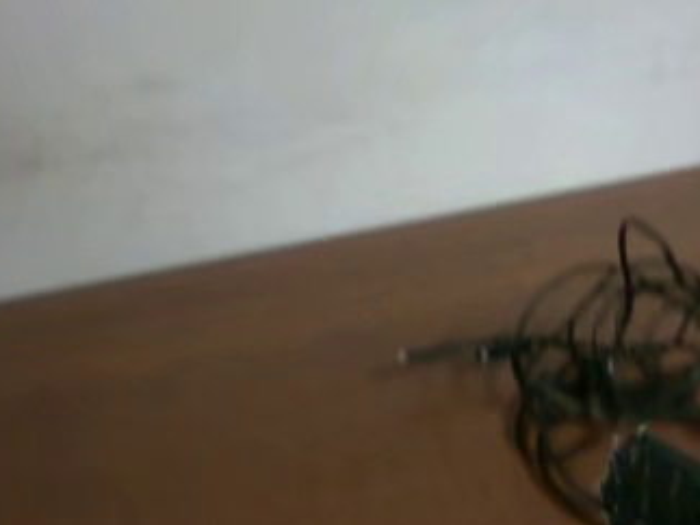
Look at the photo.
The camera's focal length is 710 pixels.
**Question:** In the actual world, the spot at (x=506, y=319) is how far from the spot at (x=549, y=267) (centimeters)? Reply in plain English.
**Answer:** Taking depth into account, the spot at (x=506, y=319) and the spot at (x=549, y=267) are 8.2 centimeters apart.

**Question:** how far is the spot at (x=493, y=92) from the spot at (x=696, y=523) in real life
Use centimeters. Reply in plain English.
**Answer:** The spot at (x=696, y=523) and the spot at (x=493, y=92) sit about 59.1 centimeters from each other.

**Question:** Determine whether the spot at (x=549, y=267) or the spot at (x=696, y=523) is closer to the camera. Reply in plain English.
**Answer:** The nearer to the camera, of the spot at (x=549, y=267) and the spot at (x=696, y=523), is the spot at (x=696, y=523).

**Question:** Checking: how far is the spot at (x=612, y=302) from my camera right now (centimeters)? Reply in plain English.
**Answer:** The depth of the spot at (x=612, y=302) is 53.3 centimeters.

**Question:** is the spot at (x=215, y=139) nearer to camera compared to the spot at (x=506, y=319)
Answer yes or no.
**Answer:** no

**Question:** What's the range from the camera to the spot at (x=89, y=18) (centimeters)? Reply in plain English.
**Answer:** The image puts the spot at (x=89, y=18) at a depth of 54.7 centimeters.

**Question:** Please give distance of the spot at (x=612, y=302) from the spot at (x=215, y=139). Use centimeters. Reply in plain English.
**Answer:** The spot at (x=612, y=302) and the spot at (x=215, y=139) sit about 34.8 centimeters from each other.

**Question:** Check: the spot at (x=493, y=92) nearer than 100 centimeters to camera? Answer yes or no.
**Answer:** yes

